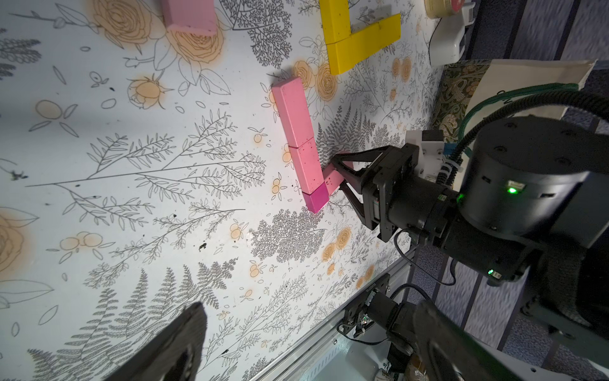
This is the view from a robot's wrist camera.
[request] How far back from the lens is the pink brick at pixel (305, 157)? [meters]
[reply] Close to 0.243 meters.
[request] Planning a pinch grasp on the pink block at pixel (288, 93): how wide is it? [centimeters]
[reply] 3.1 centimeters, roughly.
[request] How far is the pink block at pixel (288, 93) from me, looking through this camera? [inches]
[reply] The pink block at pixel (288, 93) sits about 8.1 inches away.
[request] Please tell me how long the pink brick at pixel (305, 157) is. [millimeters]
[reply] Roughly 57 millimeters at its longest.
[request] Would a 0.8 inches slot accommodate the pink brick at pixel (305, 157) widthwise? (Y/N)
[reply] N
